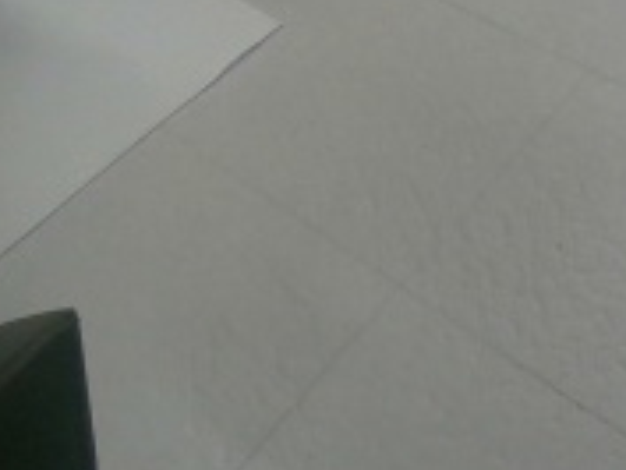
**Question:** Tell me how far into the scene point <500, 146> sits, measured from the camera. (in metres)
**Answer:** 0.217 m

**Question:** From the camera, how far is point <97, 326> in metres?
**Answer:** 0.206 m

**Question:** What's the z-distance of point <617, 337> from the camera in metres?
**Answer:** 0.180 m

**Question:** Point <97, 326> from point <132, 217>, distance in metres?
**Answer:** 0.034 m

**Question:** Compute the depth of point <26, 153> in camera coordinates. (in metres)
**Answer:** 0.244 m

